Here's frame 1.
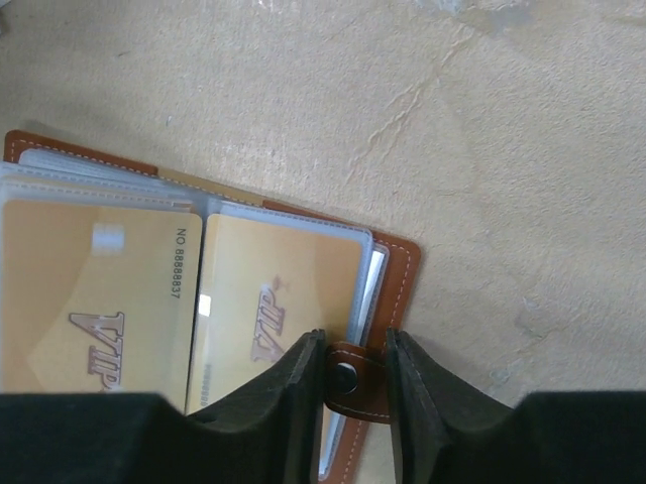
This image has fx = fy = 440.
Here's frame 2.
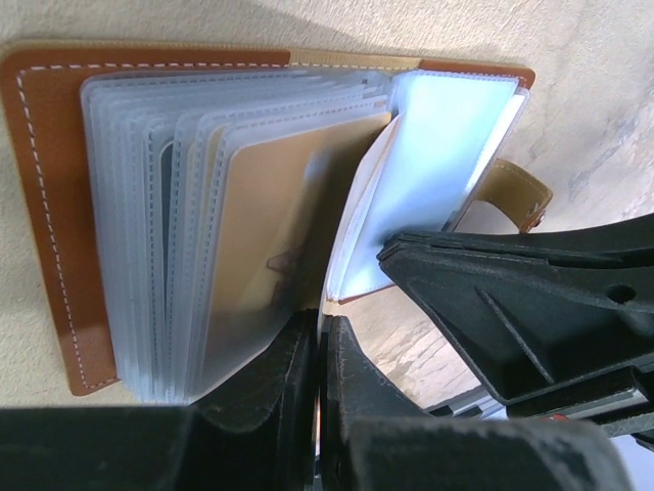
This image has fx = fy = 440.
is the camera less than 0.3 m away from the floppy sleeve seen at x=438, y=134 yes
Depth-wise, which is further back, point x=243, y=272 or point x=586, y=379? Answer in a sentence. Of the pair point x=243, y=272 and point x=586, y=379, the one farther out is point x=586, y=379.
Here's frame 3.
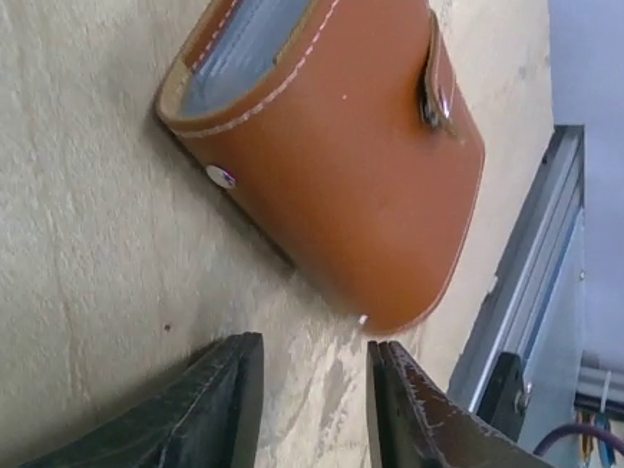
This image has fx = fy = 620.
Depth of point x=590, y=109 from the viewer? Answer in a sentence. Point x=590, y=109 appears at a camera distance of 0.439 m.
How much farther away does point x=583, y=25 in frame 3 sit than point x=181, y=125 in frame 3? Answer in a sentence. Relative to point x=181, y=125 in frame 3, point x=583, y=25 in frame 3 is further back by 0.282 m.
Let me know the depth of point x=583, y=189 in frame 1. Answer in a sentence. Measured from the camera, point x=583, y=189 in frame 1 is 0.134 m away.
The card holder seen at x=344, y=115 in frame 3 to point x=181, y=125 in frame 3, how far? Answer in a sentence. The 3D distance between the card holder seen at x=344, y=115 in frame 3 and point x=181, y=125 in frame 3 comes to 0.034 m.
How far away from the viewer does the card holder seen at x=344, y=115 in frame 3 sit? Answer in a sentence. The card holder seen at x=344, y=115 in frame 3 has a depth from the camera of 0.130 m.
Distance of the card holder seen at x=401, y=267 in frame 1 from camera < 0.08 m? no
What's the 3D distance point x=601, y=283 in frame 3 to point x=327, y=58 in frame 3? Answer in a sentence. The distance from point x=601, y=283 in frame 3 to point x=327, y=58 in frame 3 is 0.507 m.
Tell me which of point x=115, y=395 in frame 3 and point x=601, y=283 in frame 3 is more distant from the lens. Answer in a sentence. Between point x=115, y=395 in frame 3 and point x=601, y=283 in frame 3, the one lying at greater depth is point x=601, y=283 in frame 3.
